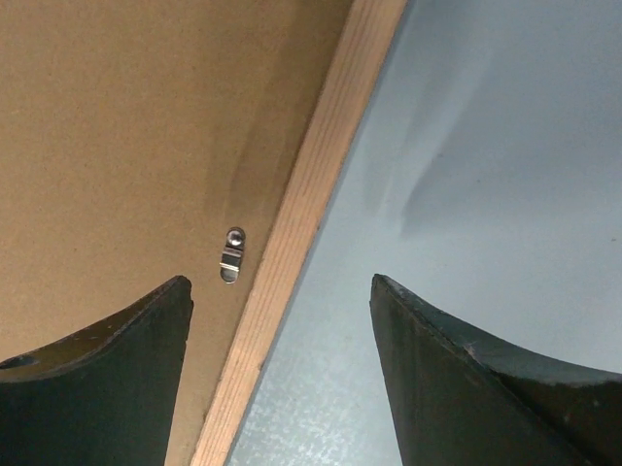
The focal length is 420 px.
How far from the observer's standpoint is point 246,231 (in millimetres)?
163

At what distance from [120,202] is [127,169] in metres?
0.015

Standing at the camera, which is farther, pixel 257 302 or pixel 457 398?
pixel 257 302

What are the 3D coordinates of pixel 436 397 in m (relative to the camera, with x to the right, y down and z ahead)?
(0.026, 0.034, 0.087)

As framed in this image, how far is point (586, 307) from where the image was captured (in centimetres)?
16.0

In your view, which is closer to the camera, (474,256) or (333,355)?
(474,256)

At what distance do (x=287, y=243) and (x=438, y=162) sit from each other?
6.1 cm

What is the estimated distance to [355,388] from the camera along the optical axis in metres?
0.187

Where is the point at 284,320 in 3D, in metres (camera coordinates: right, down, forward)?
(-0.012, 0.038, 0.180)

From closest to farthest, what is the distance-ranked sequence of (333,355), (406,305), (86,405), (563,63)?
(86,405) < (406,305) < (563,63) < (333,355)

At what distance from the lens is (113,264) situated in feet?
0.582

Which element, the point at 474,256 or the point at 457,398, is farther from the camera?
the point at 474,256

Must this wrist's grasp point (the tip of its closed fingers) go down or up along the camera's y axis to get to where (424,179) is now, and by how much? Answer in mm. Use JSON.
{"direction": "up", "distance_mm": 37}

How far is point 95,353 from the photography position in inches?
3.01

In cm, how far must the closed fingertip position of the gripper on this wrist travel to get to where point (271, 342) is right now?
3.8

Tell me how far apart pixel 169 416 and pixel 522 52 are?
6.13 inches

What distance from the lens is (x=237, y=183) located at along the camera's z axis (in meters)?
0.157

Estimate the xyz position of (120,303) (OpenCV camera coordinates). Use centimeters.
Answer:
(-8.6, 3.2, 18.2)

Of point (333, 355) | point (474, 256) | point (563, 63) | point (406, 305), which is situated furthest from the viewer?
point (333, 355)

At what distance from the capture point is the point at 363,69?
0.132 metres

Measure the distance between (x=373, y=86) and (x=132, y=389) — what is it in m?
0.110

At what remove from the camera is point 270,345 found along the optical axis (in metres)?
0.174

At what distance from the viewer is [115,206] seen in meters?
0.169

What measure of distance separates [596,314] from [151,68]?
18.7 cm

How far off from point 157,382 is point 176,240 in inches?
2.94

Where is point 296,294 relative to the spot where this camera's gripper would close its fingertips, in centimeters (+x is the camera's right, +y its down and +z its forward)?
(0.5, 0.8, 2.7)

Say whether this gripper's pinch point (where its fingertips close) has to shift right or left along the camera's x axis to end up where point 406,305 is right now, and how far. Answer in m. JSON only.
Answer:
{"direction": "right", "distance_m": 0.036}
